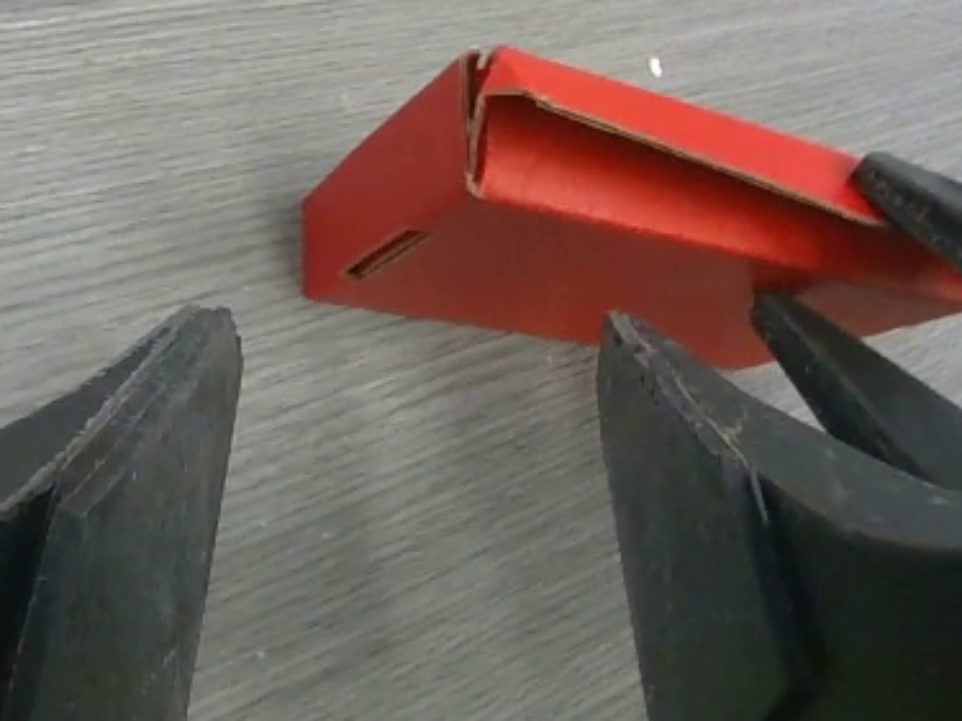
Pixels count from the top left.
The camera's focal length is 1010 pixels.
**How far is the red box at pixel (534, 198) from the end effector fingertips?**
Approximately 3.5 cm

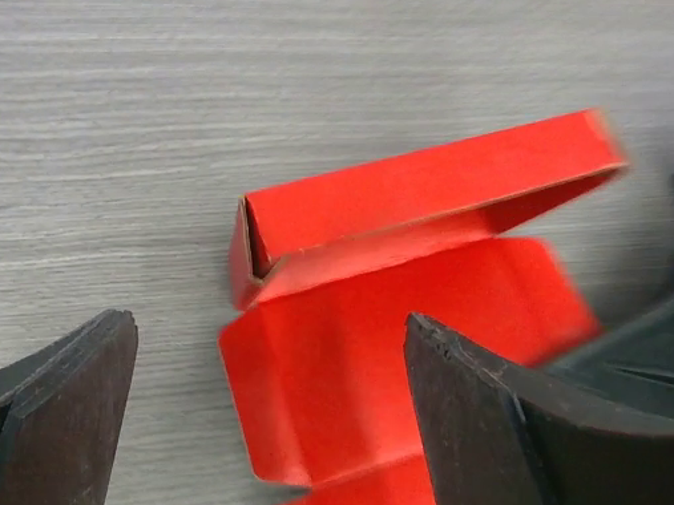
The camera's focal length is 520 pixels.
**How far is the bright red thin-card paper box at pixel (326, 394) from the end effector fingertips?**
Approximately 8.0 cm

